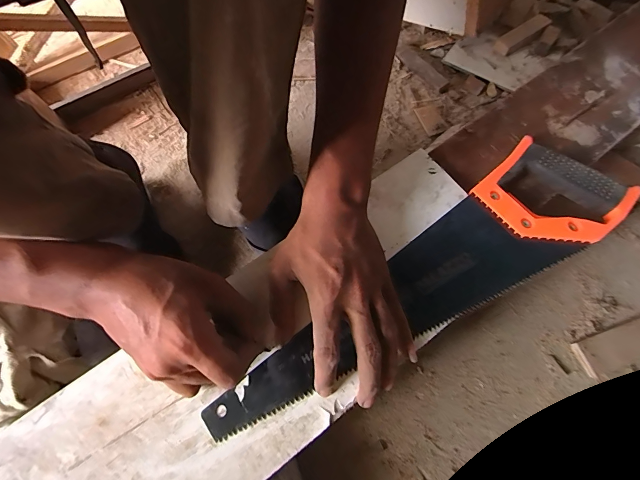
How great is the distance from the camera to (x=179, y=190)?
1.622ft

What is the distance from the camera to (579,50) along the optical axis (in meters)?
0.413

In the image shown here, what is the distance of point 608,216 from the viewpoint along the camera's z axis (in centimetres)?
32.5

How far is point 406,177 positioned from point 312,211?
12.0 centimetres

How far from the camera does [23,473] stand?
0.924ft

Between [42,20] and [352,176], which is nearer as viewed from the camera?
[352,176]

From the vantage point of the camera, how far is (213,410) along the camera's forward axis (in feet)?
0.942

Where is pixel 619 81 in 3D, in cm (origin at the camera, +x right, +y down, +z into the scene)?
(35.8, -18.9, 38.9)

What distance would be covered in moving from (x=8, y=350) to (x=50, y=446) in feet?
0.411

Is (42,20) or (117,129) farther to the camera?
(117,129)

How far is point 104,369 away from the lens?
0.305 meters

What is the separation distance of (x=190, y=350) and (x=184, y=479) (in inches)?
4.43

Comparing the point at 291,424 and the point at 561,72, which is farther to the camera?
the point at 561,72

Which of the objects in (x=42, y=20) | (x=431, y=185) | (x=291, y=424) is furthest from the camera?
(x=42, y=20)

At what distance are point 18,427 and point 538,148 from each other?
517 millimetres

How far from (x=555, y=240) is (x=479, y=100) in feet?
0.930

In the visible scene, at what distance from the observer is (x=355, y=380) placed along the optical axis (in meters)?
0.287

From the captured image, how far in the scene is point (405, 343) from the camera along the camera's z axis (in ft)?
0.925

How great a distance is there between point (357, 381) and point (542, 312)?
248mm

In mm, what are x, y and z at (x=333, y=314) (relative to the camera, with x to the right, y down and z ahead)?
(11, 54, 262)

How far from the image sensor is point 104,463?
279 millimetres

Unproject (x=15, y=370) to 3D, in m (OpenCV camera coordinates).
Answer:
(-0.279, 0.120, 0.349)

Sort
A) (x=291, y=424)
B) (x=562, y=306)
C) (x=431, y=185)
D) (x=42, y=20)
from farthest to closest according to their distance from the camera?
(x=42, y=20), (x=562, y=306), (x=431, y=185), (x=291, y=424)
